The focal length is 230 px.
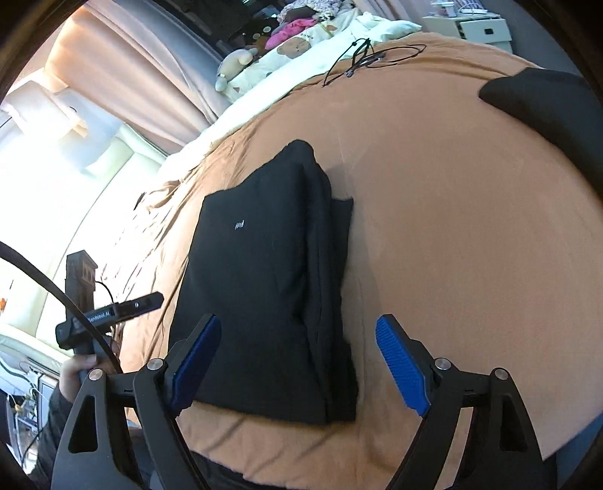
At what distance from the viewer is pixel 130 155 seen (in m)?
1.351

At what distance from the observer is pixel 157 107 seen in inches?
46.56

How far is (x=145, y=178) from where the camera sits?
1.507 m

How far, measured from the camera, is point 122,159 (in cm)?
133.7

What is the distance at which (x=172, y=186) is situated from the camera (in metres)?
1.000

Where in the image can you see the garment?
(264, 287)

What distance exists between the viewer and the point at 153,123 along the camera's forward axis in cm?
124.6

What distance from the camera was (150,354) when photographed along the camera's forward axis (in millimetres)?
455

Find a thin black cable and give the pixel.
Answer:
(362, 57)
